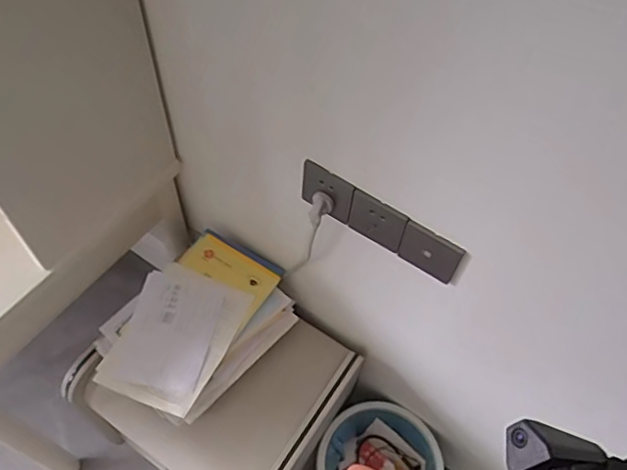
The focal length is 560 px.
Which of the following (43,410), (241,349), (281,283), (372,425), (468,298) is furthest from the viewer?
(43,410)

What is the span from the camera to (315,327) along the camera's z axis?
1.122 meters

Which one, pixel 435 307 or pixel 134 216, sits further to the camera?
pixel 134 216

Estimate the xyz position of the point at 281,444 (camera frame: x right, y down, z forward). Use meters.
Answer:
(-0.063, 0.408, 1.080)

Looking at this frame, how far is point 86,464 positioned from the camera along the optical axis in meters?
1.376

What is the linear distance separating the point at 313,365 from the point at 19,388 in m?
0.802

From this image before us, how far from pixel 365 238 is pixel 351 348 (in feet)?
1.238

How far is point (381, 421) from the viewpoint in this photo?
1.252 meters

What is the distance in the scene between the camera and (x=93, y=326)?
1.527 metres

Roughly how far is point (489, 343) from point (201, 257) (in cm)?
54.7

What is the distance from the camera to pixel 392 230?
776mm

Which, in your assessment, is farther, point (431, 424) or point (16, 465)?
point (16, 465)

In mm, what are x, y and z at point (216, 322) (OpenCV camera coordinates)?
(-171, 155, 987)

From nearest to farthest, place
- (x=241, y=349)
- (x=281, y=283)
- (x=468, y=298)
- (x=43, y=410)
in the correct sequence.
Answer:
(x=468, y=298)
(x=241, y=349)
(x=281, y=283)
(x=43, y=410)

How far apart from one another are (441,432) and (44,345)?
1.015 m

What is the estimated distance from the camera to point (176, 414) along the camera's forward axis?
89.8cm

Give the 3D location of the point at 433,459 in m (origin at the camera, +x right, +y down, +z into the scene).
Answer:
(0.258, 0.484, 1.193)

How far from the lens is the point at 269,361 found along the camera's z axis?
1.079 metres

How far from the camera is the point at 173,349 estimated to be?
951 millimetres

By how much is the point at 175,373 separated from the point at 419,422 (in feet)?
1.854

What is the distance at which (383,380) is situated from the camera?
116.2cm

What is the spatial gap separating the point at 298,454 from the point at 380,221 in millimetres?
568
